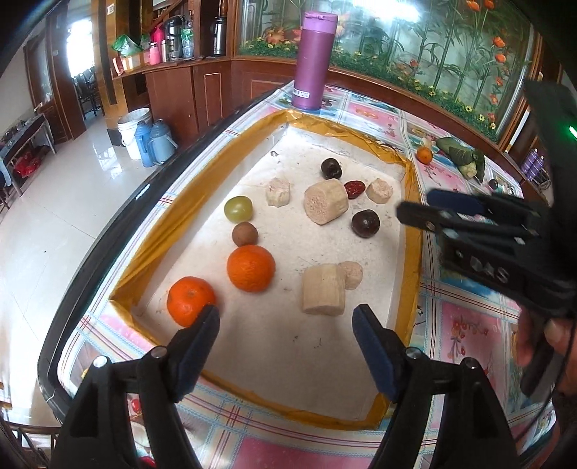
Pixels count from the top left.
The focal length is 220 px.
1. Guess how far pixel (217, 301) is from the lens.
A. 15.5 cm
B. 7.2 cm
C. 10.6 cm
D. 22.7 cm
A
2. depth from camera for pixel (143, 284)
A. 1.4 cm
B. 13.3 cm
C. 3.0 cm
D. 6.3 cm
B
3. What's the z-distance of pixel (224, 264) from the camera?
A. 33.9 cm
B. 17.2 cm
B
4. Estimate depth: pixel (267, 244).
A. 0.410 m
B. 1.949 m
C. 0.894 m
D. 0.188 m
D
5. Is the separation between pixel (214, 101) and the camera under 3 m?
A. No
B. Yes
B
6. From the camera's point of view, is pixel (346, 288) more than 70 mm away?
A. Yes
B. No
A
